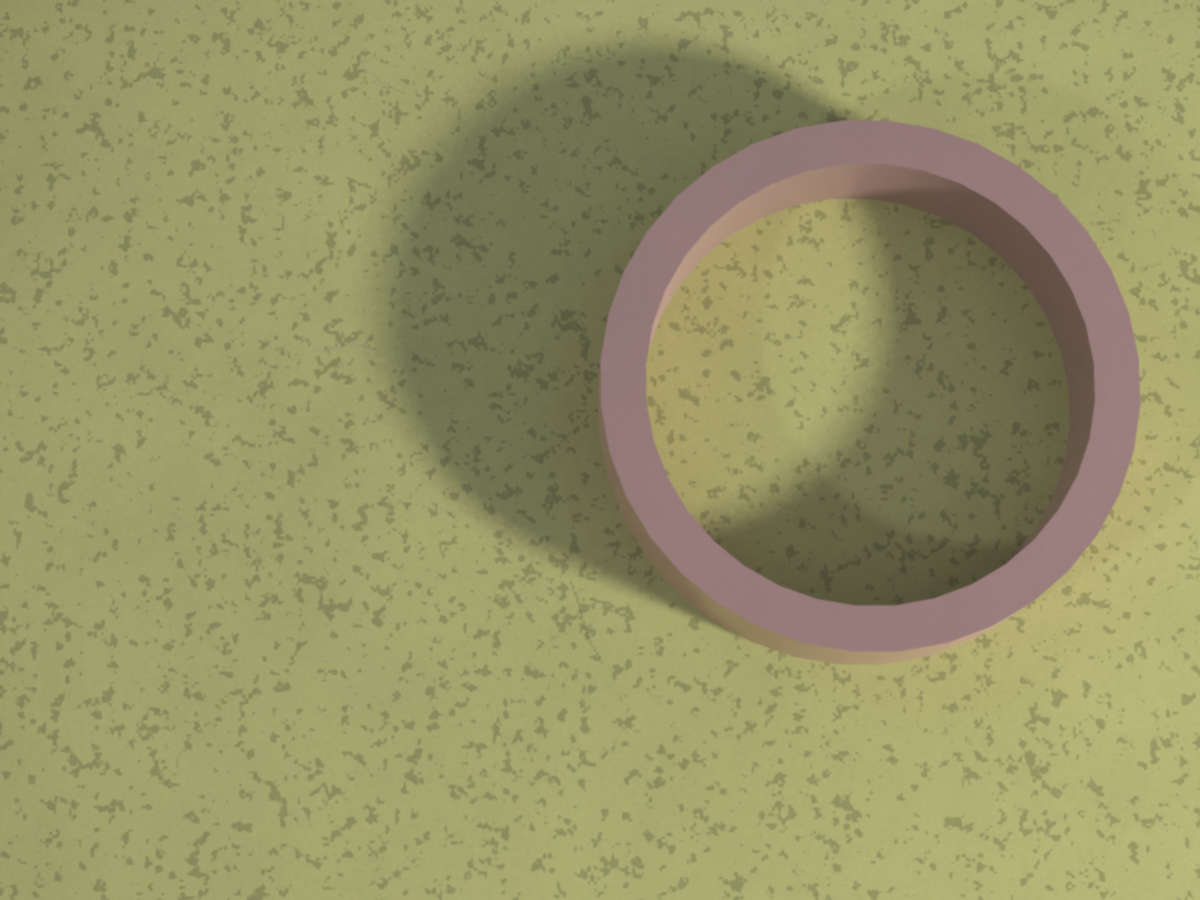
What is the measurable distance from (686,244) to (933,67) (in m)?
0.07

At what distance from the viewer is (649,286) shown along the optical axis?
49.3 centimetres

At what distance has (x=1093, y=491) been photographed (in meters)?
0.49

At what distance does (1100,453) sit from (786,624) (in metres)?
0.06

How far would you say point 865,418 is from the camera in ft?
1.69

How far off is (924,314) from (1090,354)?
36 mm

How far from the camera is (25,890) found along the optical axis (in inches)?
19.62

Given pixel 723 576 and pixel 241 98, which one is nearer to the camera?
pixel 723 576

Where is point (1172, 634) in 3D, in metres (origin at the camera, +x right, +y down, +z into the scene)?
(0.100, 0.032, 0.509)

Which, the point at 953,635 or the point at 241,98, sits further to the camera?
the point at 241,98

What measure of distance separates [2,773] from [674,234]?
14.8 cm

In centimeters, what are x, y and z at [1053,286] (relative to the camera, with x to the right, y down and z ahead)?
(7.8, -2.8, 50.4)

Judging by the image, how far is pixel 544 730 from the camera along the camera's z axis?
50.4 cm

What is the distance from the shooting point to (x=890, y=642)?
48.4 centimetres

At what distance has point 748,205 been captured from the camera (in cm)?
50.3

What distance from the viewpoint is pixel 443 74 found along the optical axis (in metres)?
0.52

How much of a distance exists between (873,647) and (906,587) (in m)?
0.03

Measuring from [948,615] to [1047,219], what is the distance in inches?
2.76

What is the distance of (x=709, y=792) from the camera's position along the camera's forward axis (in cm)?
50.3

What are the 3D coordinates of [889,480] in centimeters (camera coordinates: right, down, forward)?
(5.1, 0.5, 51.3)
